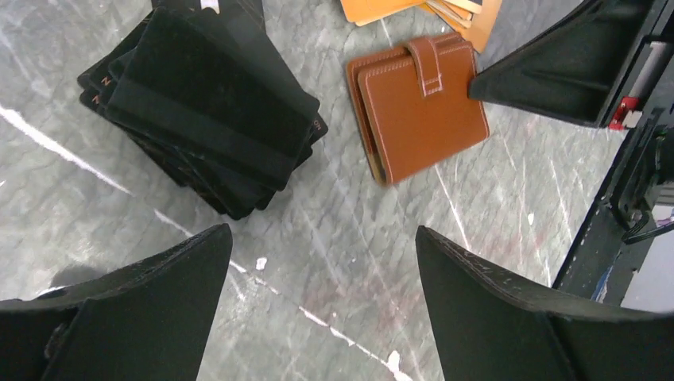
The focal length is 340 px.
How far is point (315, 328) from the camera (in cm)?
21.3
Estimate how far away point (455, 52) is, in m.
0.23
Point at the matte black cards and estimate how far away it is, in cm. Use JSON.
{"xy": [199, 111], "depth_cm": 15.8}
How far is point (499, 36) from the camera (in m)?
0.27
